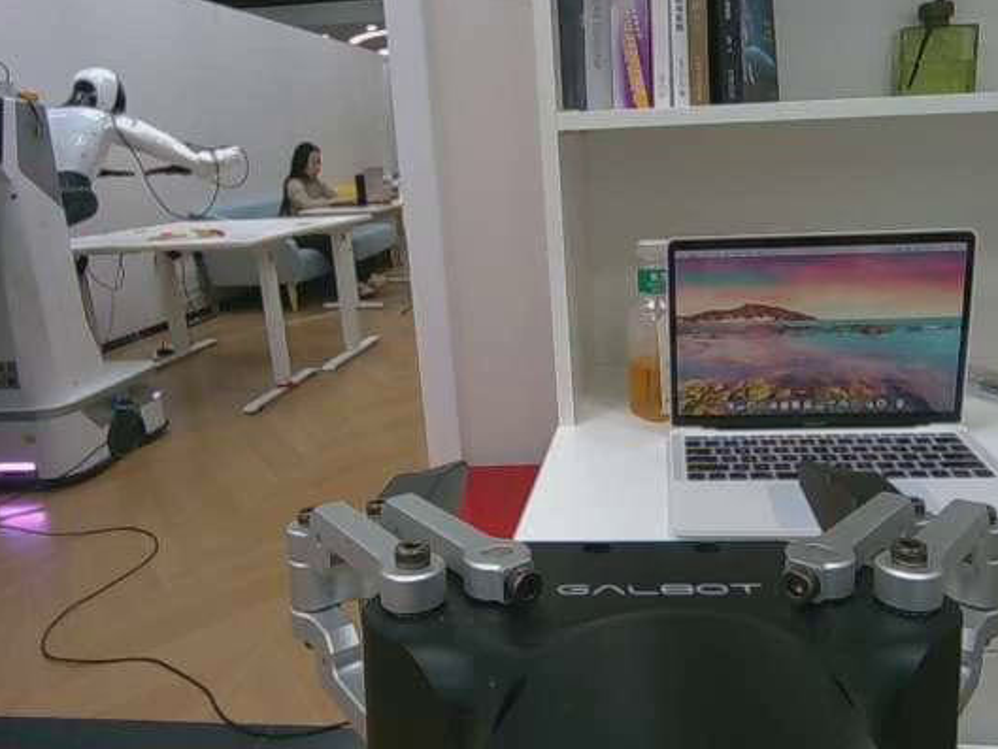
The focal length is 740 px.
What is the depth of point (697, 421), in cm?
11.2
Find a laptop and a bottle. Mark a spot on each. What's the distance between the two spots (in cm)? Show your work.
Laptop: pixel (817, 348), depth ≈ 11.0 cm
Bottle: pixel (948, 49), depth ≈ 12.3 cm
Difference in the image plane ≈ 5.5 cm
Depth difference = 12.3 - 11.0 = 1.3 cm
Straight-line distance = √(difference in the image plane² + depth difference²) = √(5.5² + 1.3²) = 5.7 cm
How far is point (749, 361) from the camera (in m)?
0.111
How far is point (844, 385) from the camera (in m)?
0.110
